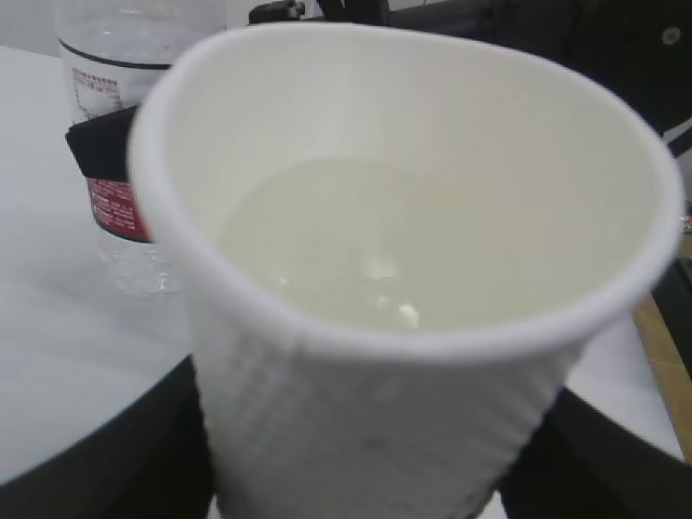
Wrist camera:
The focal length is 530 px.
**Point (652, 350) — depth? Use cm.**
30.0

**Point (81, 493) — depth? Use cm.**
6.5

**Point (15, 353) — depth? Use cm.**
23.7

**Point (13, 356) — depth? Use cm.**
23.6

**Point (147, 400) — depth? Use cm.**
9.1

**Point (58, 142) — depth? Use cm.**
37.3

